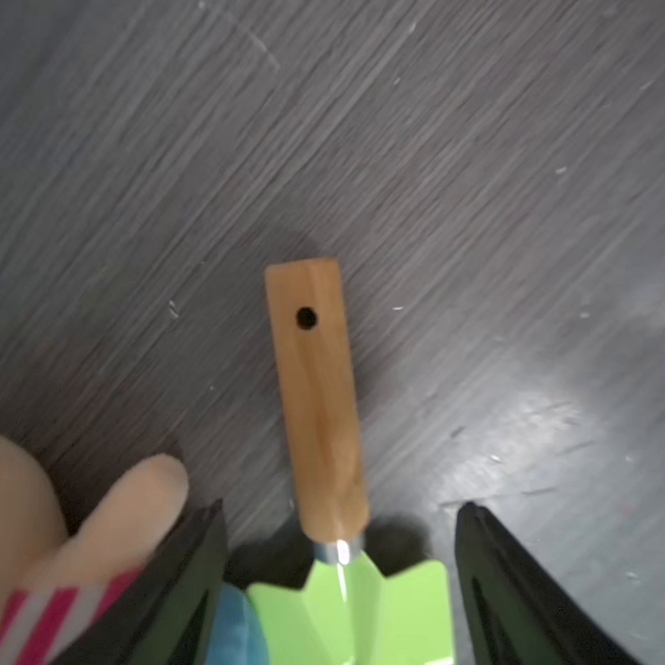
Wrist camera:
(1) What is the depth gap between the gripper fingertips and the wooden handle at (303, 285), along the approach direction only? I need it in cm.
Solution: 3 cm
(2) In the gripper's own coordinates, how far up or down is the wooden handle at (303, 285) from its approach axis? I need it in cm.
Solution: 5 cm up
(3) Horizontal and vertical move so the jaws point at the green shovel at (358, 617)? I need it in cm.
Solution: 1 cm right, then 5 cm down
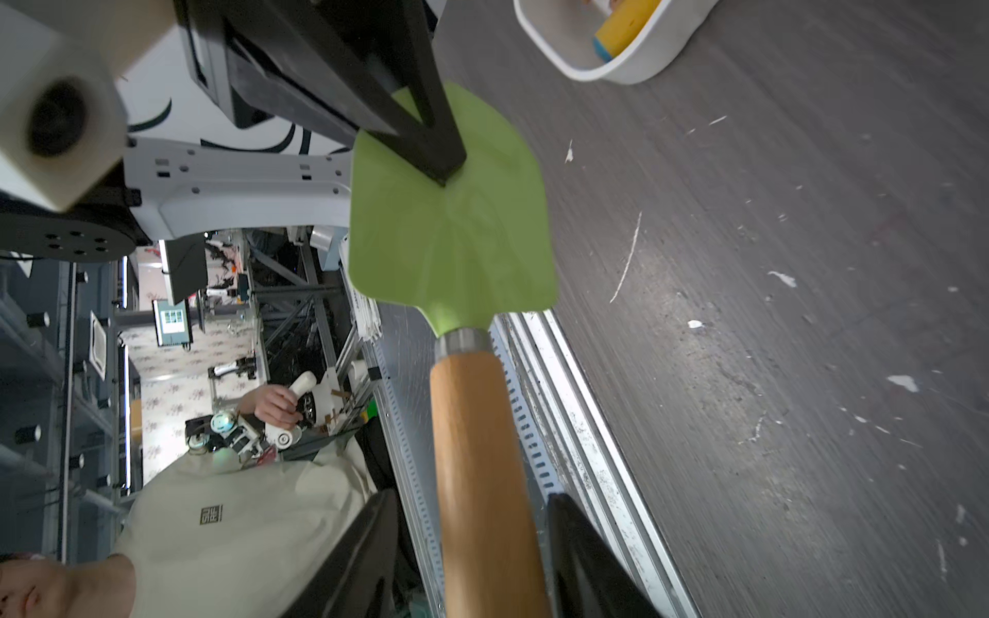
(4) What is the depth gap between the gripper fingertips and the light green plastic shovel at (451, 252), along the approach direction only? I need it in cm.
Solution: 5 cm
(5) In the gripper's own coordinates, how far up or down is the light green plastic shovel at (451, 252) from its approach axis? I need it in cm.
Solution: 5 cm up
